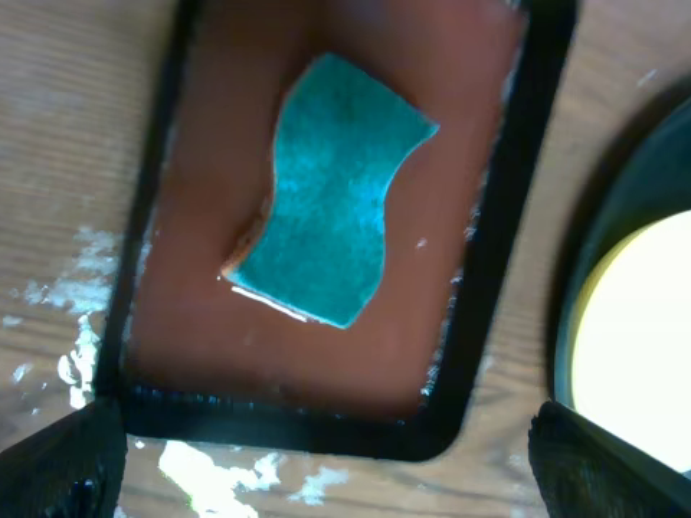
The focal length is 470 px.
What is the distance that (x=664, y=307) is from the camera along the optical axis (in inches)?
13.21

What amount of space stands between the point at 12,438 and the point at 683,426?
1.446ft

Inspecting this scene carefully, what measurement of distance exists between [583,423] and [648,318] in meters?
0.304

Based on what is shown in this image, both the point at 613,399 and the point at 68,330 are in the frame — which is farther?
the point at 613,399

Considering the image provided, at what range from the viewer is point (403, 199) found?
0.861ft

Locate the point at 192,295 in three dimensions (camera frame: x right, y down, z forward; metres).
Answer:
(-0.077, 0.018, 0.233)

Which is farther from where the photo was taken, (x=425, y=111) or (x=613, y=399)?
(x=613, y=399)

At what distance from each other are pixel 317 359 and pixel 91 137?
159 millimetres

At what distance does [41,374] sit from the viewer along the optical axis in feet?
0.719

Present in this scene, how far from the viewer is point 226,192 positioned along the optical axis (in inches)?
9.09

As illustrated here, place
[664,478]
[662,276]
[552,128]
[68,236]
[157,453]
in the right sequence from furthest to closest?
[662,276] → [552,128] → [157,453] → [68,236] → [664,478]

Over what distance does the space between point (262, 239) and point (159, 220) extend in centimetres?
5.1

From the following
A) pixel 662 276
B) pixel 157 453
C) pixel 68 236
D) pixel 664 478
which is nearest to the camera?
pixel 664 478

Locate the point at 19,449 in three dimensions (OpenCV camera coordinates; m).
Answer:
(-0.049, 0.028, 0.067)

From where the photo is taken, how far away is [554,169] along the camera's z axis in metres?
0.297

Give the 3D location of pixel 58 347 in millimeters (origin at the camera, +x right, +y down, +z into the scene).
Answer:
(-139, 43, 220)

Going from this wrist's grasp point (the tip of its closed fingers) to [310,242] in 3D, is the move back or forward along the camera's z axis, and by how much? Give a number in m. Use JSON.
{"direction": "forward", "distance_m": 0.130}

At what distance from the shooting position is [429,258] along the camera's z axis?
27.3 centimetres

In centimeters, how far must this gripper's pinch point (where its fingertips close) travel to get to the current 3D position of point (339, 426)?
17.9

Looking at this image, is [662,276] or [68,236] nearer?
[68,236]

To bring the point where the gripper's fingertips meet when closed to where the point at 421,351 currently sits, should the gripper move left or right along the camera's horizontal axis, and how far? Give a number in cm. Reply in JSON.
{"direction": "right", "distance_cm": 4.9}

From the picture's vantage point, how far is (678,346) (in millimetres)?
347

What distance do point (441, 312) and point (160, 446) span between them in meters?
0.173

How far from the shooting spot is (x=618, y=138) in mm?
309

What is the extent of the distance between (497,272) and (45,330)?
234 millimetres

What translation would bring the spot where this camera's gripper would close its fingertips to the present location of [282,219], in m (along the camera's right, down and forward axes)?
(-0.026, -0.053, 0.128)

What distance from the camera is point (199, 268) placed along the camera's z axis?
0.232 m
